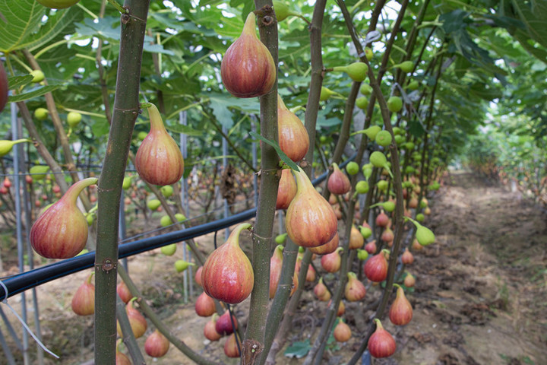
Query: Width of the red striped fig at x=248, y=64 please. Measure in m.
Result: A grasp on the red striped fig at x=248, y=64 requires a jaw opening of about 0.048 m.
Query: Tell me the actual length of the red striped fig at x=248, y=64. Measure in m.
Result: Measured along its longest side, the red striped fig at x=248, y=64 is about 0.074 m.
